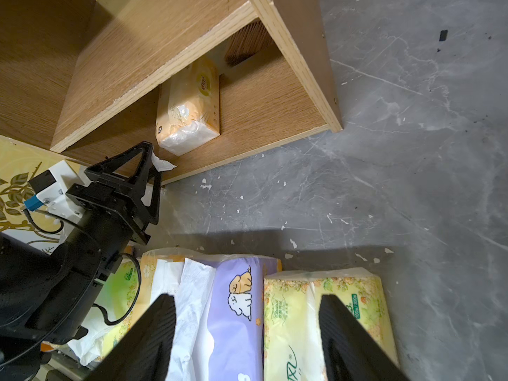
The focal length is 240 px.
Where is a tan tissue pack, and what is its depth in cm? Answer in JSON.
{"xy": [187, 114], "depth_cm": 32.2}
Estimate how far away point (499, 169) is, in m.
0.19
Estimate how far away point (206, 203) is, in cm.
34.9
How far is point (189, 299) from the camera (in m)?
0.22
